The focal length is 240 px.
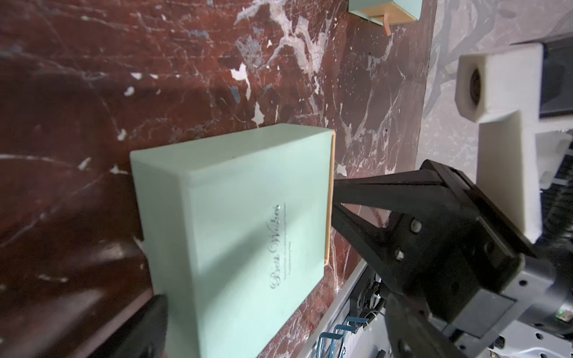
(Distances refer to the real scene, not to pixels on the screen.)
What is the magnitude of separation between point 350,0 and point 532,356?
0.40 m

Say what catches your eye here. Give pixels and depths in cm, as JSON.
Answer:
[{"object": "box", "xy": [249, 246], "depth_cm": 9.6}]

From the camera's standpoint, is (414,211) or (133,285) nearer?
(133,285)

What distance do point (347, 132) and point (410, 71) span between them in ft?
0.80

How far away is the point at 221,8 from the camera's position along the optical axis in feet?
0.35

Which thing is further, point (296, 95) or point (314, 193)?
point (296, 95)

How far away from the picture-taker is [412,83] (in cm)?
42.3

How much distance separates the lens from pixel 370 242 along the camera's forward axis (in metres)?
0.17

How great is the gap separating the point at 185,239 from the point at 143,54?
0.210ft

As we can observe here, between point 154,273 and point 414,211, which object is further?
point 414,211

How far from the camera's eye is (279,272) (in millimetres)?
116

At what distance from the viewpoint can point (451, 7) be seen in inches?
19.63

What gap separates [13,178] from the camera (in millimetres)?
64

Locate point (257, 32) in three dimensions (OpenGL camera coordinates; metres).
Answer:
(-0.016, 0.073, -0.125)

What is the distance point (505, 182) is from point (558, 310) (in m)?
0.07

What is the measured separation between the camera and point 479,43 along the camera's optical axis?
1.621 feet

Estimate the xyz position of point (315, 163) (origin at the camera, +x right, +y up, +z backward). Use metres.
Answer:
(0.015, 0.007, -0.124)

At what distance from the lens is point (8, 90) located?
0.198ft
